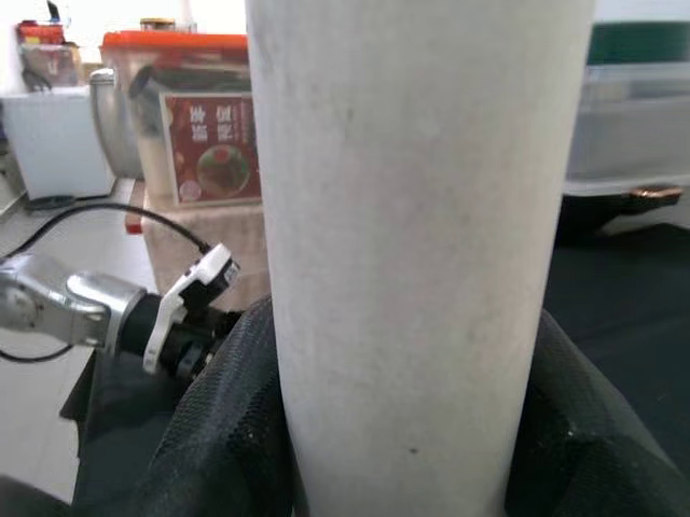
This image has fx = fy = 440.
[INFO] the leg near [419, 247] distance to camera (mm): 51
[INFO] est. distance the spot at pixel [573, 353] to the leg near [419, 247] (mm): 36
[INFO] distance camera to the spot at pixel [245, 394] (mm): 61
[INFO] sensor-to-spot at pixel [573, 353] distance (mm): 68
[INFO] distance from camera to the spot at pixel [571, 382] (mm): 62
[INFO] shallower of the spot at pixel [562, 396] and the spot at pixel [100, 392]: spot at pixel [562, 396]
